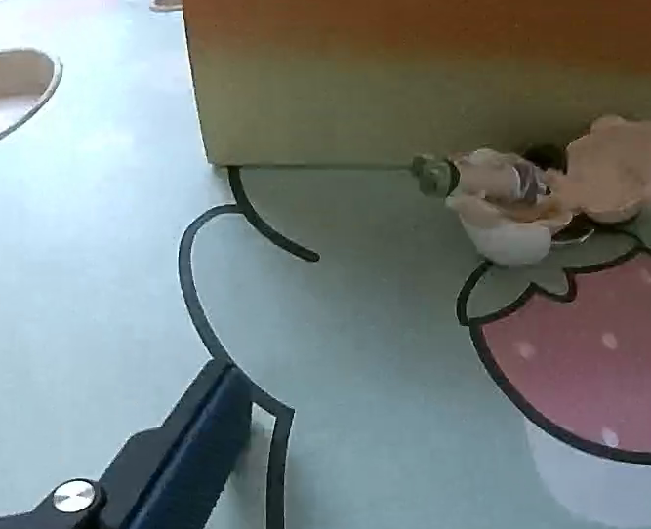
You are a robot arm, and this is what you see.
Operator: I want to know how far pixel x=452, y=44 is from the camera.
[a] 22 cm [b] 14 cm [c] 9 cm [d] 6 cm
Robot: [b] 14 cm
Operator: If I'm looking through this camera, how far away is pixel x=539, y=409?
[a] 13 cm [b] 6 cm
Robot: [a] 13 cm
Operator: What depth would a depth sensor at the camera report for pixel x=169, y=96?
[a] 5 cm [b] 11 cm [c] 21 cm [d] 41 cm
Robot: [c] 21 cm
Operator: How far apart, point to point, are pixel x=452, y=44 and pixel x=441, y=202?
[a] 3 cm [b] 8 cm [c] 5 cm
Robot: [c] 5 cm
